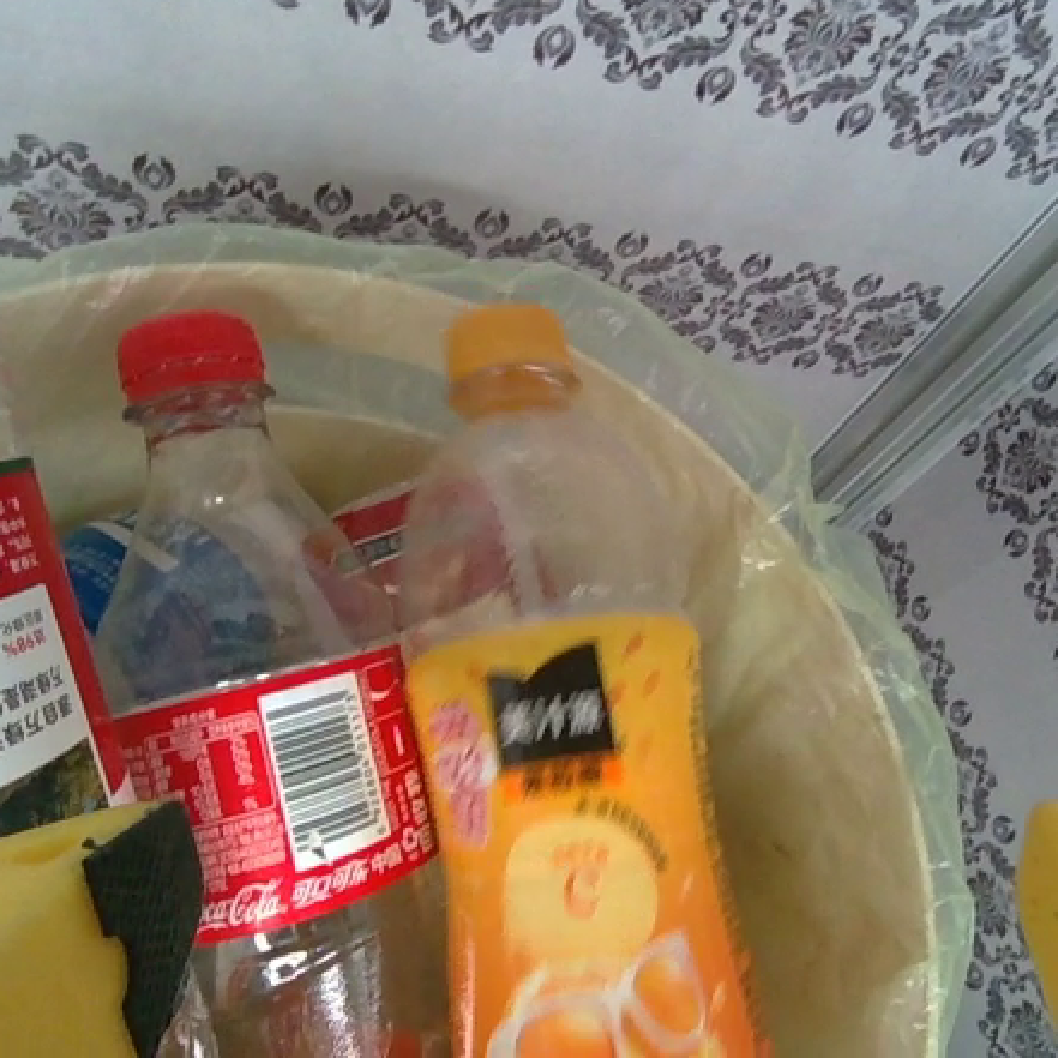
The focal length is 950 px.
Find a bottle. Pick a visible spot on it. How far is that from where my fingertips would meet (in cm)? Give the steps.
Where the fingertips would meet: at (609, 848), depth ≈ 9.3 cm
Bottle: at (557, 708), depth ≈ 17.7 cm
Ahead = object depth - fingertip depth = 17.7 - 9.3 = 8.4 cm
Right of the fingertips ≈ -0.9 cm
Down from the fingertips ≈ 0.5 cm
Straight-line distance = sqrt(ahead^2 + right^2 + down^2) = sqrt(8.4^2 + (-0.9)^2 + 0.5^2) = 8.5 cm
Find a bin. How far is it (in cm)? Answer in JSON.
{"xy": [833, 771], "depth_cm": 23.6}
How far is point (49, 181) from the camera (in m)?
0.315
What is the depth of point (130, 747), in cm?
17.8
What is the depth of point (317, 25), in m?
0.286
